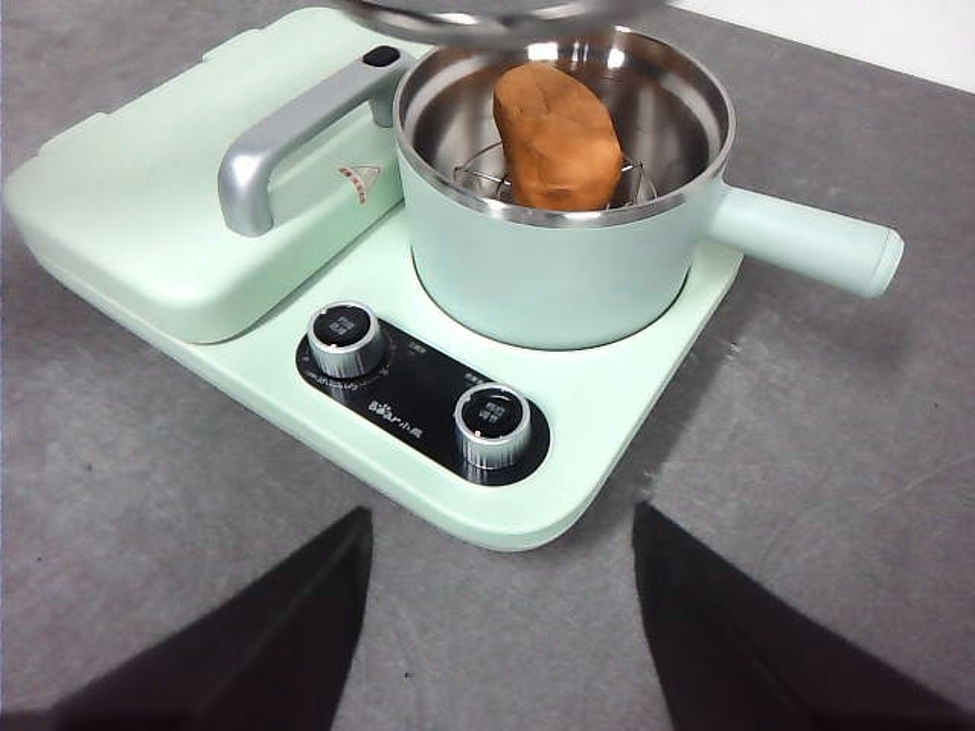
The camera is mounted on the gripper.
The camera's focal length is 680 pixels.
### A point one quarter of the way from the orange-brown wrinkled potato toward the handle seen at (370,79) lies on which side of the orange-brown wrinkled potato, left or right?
left

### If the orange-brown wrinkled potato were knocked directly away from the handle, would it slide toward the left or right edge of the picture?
right

